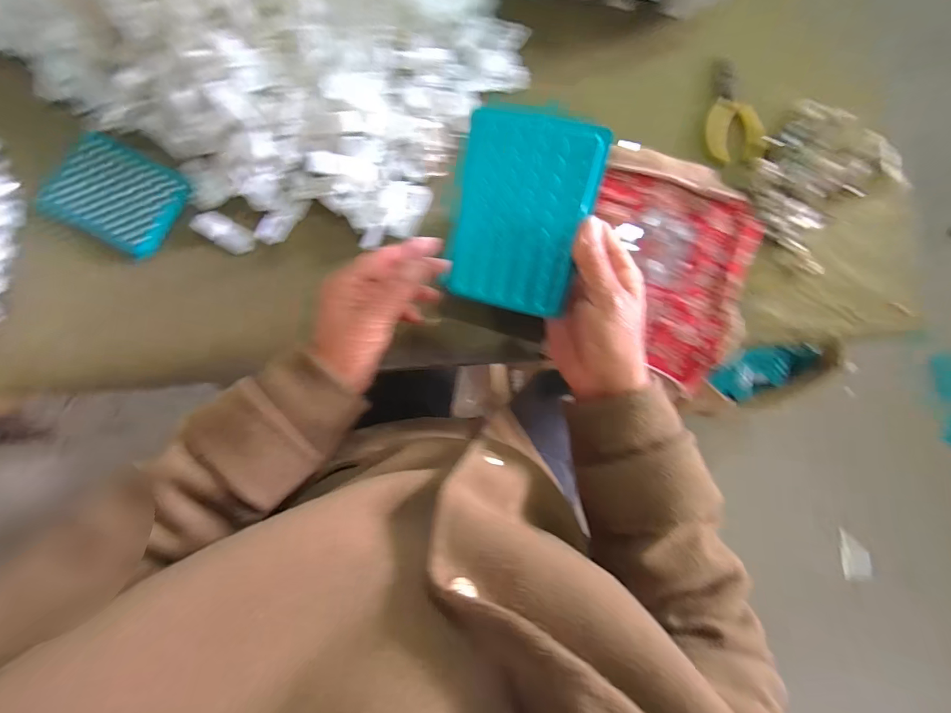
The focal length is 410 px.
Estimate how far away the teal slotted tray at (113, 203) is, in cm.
41.8
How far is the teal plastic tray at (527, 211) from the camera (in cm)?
28.7
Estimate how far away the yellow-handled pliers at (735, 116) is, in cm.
44.1
